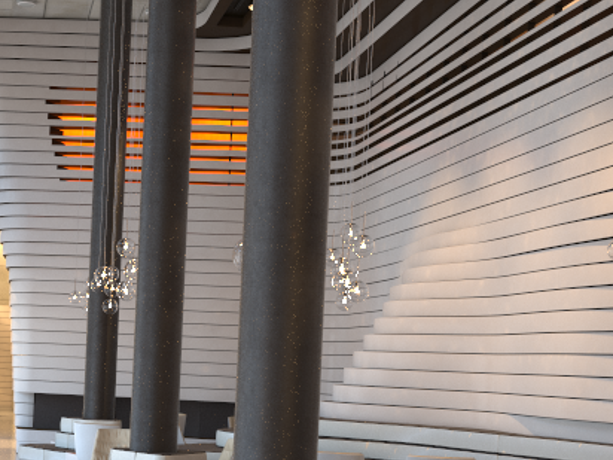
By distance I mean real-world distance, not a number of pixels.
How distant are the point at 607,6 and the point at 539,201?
1.80 meters

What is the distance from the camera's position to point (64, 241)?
18.5 m

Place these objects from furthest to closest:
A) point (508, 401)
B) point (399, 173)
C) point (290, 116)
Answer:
point (399, 173) > point (508, 401) > point (290, 116)

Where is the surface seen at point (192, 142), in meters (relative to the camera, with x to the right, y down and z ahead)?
(-1.60, -1.22, 18.52)

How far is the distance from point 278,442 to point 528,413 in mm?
6370

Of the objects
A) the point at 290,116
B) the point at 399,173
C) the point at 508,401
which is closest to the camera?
the point at 290,116

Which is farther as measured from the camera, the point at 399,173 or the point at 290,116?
the point at 399,173

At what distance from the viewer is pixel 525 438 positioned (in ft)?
37.3

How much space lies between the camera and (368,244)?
9825 millimetres

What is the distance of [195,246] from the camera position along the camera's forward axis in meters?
18.4

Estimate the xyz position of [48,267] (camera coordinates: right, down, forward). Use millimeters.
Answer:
(-3665, 512, 18477)

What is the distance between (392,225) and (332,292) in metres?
2.31

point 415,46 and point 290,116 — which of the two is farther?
point 415,46

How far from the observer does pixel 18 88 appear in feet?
60.4

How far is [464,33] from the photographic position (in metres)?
14.5

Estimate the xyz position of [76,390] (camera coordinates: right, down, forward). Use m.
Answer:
(-3.26, 2.27, 18.36)

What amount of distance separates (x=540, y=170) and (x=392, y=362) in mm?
2629

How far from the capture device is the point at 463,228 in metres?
13.6

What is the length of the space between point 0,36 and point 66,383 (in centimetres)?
495

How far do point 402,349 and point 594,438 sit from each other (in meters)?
2.83

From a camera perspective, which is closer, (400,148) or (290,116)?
(290,116)

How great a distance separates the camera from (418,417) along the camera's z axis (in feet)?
42.4

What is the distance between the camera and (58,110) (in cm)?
1844
